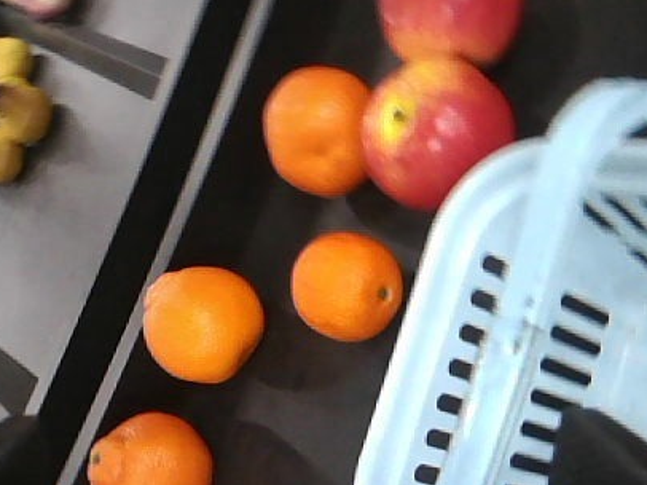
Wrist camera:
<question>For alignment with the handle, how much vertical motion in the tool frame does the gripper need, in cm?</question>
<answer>up: 3.5</answer>
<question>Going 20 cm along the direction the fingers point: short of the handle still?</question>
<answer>nope</answer>
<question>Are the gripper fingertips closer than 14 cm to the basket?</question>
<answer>nope</answer>
